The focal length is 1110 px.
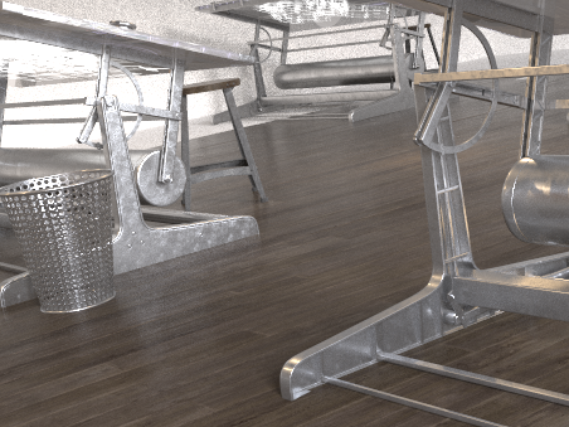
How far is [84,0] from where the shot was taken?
355 inches

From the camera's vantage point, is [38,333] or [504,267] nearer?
[504,267]

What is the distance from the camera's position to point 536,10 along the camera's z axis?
2.46 meters

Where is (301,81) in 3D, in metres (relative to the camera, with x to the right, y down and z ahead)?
(0.13, -1.02, 8.63)

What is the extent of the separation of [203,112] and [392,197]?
5.57 metres

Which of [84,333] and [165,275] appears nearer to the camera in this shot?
[84,333]

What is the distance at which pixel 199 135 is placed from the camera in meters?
8.07

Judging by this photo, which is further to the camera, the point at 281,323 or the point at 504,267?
the point at 281,323

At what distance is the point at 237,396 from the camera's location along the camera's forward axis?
2.29 m

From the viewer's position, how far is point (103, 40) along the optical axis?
3.62 m

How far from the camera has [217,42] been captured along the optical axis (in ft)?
32.0

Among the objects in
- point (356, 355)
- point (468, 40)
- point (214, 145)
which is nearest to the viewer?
point (356, 355)

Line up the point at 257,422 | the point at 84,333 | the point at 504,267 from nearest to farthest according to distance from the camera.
the point at 257,422 < the point at 504,267 < the point at 84,333

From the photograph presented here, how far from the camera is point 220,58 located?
3.72 meters

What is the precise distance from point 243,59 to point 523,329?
1.65m

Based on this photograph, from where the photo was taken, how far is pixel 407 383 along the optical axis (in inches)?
86.7

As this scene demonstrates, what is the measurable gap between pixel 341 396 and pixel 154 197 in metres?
1.80

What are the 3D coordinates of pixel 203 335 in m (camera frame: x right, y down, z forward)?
(-0.20, 0.31, 2.79)

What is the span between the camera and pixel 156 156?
384 centimetres

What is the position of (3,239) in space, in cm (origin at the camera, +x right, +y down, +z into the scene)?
(-119, 11, 475)

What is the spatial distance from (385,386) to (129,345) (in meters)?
0.84

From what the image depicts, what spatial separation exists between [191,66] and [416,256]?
120 centimetres

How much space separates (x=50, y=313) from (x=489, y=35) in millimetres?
9131
